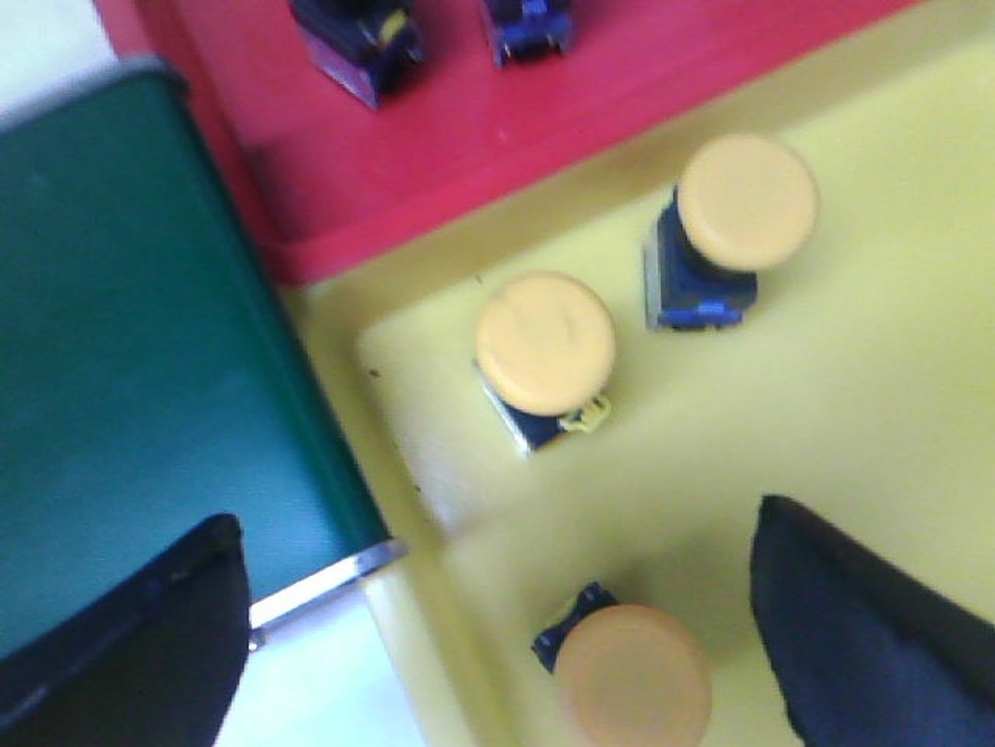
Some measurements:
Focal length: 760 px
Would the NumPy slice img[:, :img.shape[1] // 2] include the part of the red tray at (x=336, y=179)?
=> Yes
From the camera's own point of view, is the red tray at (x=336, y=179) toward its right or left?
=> Left
